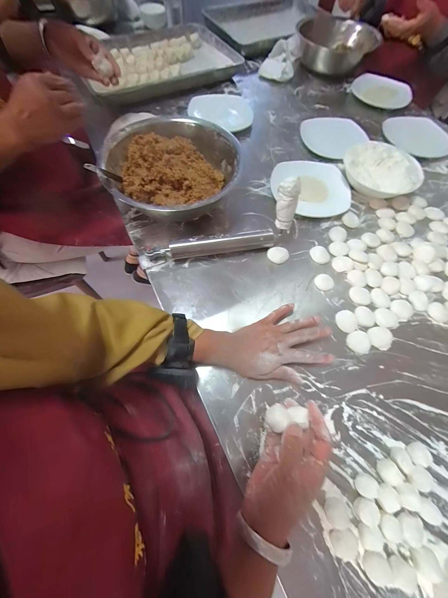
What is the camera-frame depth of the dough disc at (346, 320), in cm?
40.4
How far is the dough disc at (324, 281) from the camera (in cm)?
43.6
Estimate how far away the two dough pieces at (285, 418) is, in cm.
27.0
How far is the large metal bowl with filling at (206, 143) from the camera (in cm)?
49.3
